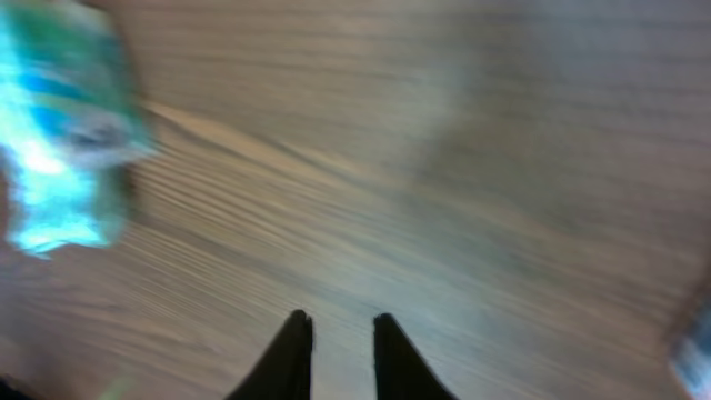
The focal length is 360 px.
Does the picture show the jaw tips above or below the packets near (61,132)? below
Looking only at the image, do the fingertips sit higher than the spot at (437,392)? yes
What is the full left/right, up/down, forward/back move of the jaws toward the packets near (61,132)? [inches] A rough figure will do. 5 inches to the left, 1 inch up and 3 inches forward
